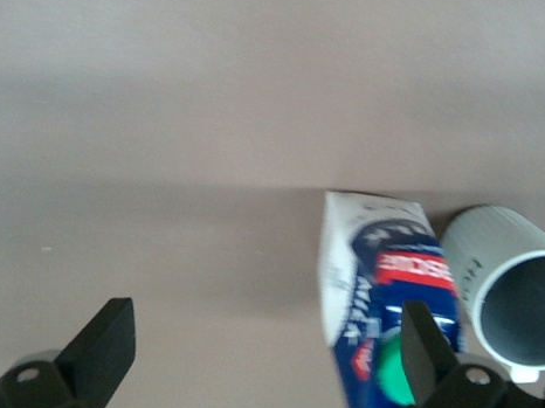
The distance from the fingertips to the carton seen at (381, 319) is 6 centimetres.
